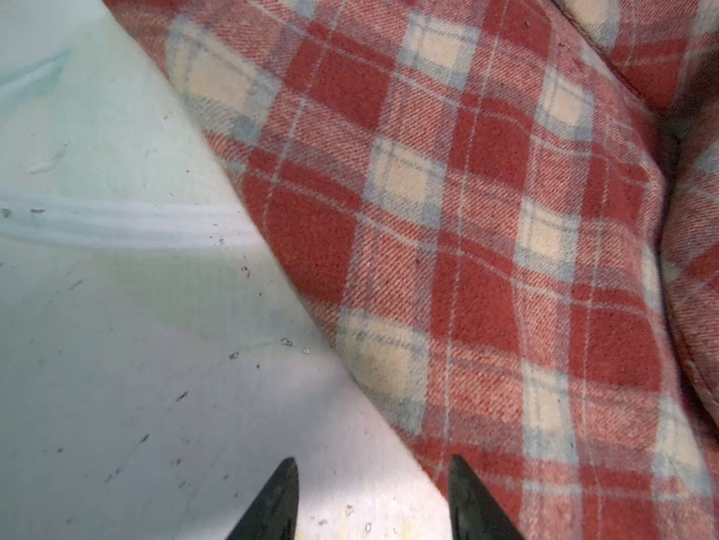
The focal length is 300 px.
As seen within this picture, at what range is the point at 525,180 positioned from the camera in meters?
0.18

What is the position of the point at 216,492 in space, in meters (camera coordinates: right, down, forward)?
(-0.054, 0.079, 0.110)

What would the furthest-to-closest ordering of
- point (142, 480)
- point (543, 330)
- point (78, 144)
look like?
point (543, 330) → point (78, 144) → point (142, 480)

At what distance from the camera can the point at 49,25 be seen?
143 millimetres

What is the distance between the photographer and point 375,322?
131 mm

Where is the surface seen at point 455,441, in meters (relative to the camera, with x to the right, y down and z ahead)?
(0.043, 0.071, 0.127)

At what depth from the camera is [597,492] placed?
13.7cm

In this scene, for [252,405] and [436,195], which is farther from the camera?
[436,195]

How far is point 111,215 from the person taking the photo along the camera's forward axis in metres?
0.13

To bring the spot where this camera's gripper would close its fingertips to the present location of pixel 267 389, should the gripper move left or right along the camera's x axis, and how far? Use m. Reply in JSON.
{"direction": "left", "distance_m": 0.041}

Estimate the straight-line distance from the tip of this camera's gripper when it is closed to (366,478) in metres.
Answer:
0.04

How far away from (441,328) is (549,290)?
7.3cm

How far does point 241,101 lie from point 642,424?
25.3cm

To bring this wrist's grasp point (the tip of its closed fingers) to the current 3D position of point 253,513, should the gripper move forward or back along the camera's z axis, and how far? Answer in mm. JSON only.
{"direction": "back", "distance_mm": 22}

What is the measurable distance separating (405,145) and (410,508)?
0.16 meters

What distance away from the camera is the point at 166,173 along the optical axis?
139 millimetres

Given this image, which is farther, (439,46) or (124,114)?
(439,46)

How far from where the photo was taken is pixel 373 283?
0.14 meters

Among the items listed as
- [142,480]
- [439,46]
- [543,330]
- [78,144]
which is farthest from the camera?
[439,46]

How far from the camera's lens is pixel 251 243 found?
140mm

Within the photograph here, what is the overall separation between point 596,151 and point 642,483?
0.18 m

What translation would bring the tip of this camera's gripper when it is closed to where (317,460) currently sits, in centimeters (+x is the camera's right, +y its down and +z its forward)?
(-2.0, 1.6, 3.1)

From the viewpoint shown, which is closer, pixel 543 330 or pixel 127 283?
pixel 127 283

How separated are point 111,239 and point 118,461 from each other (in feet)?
0.26

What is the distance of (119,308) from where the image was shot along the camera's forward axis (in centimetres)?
12.0

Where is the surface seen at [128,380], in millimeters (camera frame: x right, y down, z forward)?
(-87, 39, 114)

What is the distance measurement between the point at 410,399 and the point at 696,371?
181 millimetres
